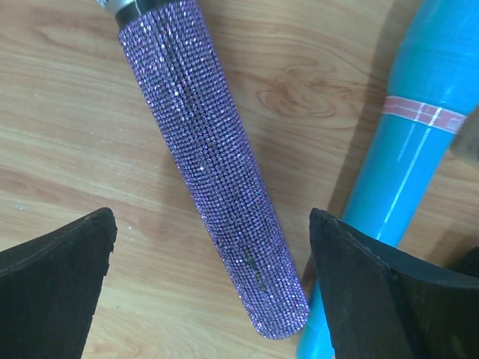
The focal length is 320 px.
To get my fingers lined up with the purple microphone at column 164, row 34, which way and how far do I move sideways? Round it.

Should be 0.02 meters to the left.

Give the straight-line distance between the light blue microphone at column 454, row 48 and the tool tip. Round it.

approx 0.13 meters

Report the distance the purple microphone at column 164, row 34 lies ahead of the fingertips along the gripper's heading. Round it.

The purple microphone at column 164, row 34 is 0.05 meters ahead.

